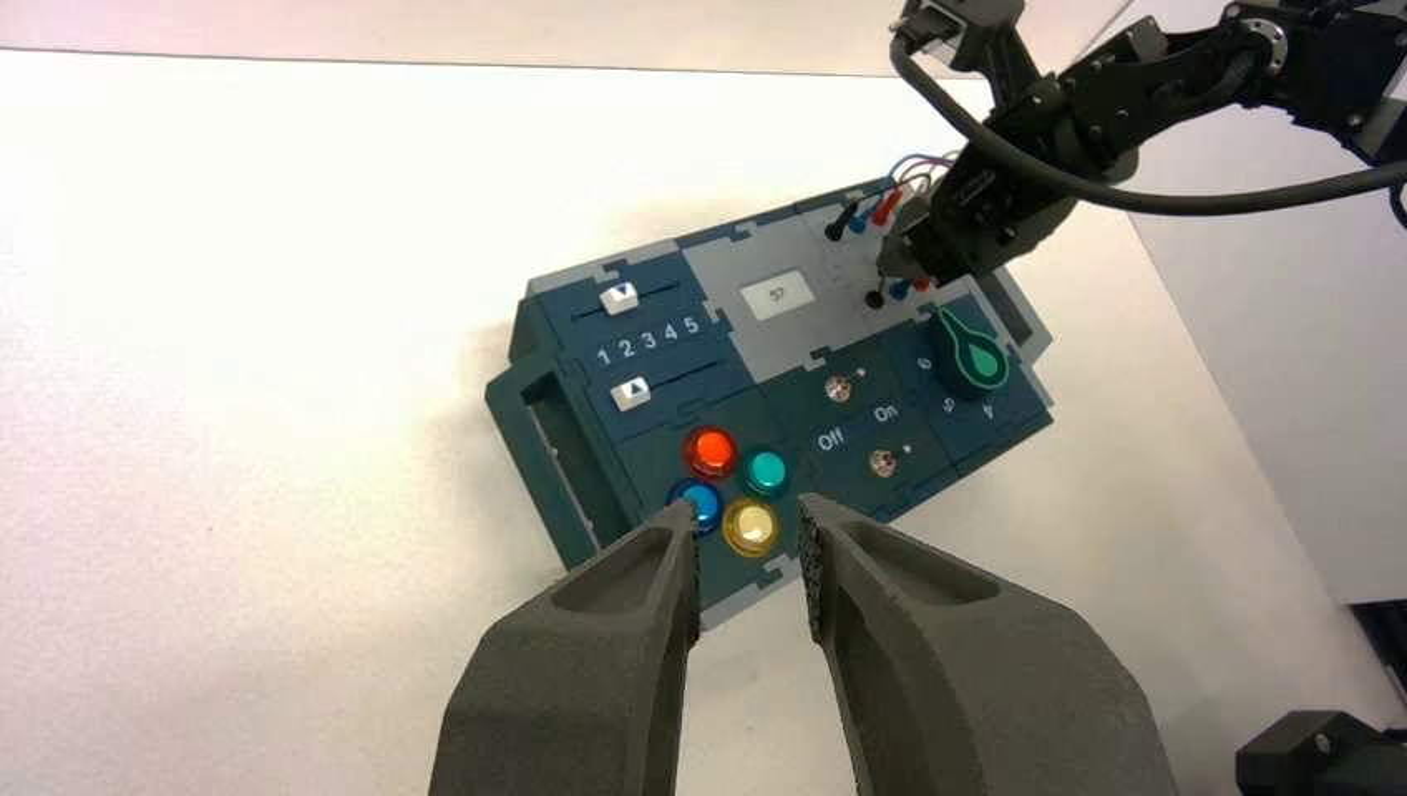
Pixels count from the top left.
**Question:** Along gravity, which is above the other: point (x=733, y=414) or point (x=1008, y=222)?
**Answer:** point (x=1008, y=222)

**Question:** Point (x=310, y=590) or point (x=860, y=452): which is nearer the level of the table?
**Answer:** point (x=310, y=590)

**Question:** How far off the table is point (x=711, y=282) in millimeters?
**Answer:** ~84 mm

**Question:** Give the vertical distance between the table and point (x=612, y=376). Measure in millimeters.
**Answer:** ~85 mm

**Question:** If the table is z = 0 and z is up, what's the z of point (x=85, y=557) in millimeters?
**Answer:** ~0 mm

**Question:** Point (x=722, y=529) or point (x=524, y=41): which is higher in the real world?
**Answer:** point (x=722, y=529)

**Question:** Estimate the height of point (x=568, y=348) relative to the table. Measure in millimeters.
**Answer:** ~85 mm

